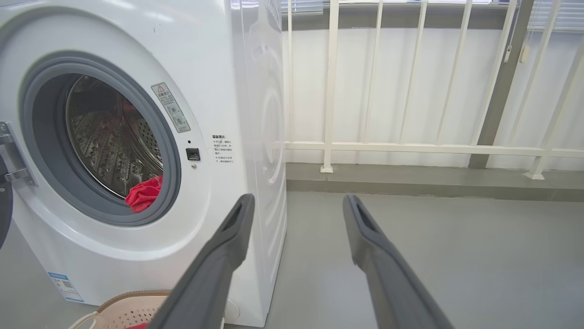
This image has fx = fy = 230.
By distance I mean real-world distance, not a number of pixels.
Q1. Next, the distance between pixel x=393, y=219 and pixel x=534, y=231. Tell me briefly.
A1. Just about 50.3 centimetres.

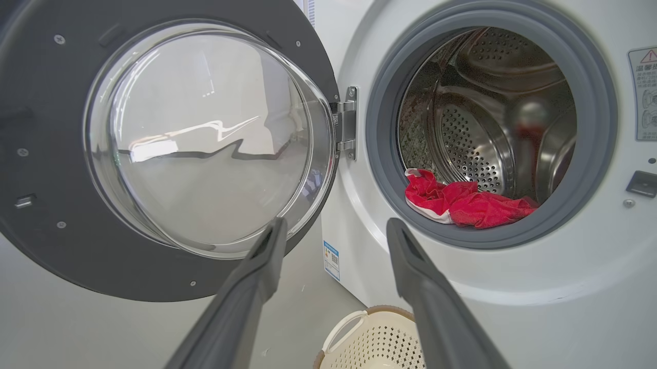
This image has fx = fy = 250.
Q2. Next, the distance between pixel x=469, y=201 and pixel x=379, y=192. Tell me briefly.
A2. Just about 15.3 centimetres.

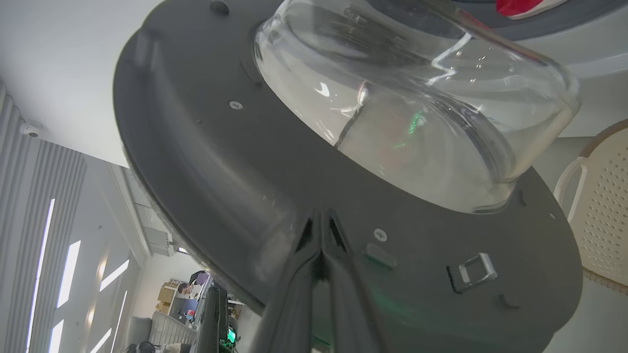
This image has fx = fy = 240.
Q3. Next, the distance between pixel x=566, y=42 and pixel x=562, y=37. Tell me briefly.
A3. Just about 0.9 centimetres.

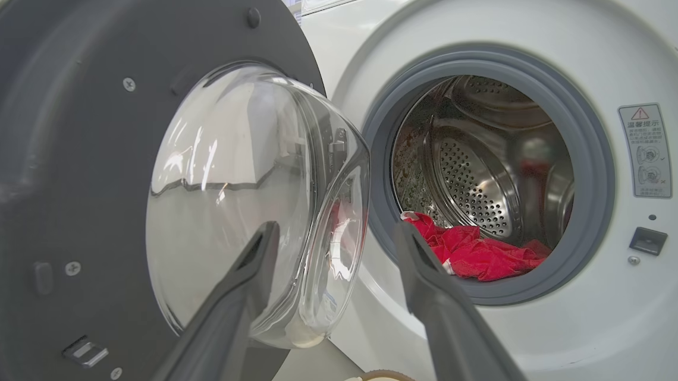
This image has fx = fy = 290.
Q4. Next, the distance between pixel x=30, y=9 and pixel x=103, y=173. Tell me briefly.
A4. Just about 8.3 centimetres.

